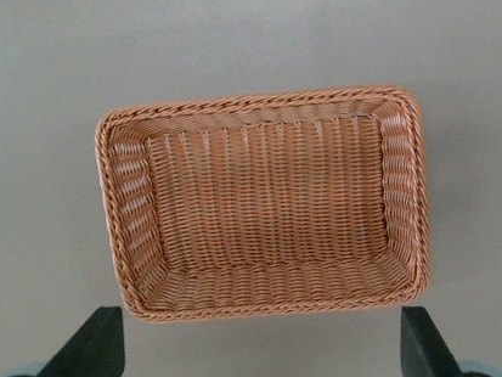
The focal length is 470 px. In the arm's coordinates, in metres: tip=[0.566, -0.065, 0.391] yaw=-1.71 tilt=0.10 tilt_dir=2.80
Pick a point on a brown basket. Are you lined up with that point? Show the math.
Brown basket: pixel (266, 100)
Where the gripper would land: (290, 131)
Error right in the picture ≈ -0.023 m
Error up in the picture ≈ 0.041 m
Picture right, in the arm's axes = (cos(yaw), sin(yaw)) = (cos(-1.71), sin(-1.71)) = (-0.139, -0.990)
Picture up, in the arm's axes = (-sin(yaw), cos(yaw)) = (0.990, -0.139)
Move = error right × picture right + error up × picture up = -0.023 × (-0.139, -0.990) + 0.041 × (0.990, -0.139) = (0.044, 0.017) m
New position = tip + move = (0.566, -0.065) + (0.044, 0.017) = (0.610, -0.048) m
Distance to move = √(0.044² + 0.017²) = 0.047 m
Lined up (within 0.02 m)? 0.047 ≥ 0.02, so no
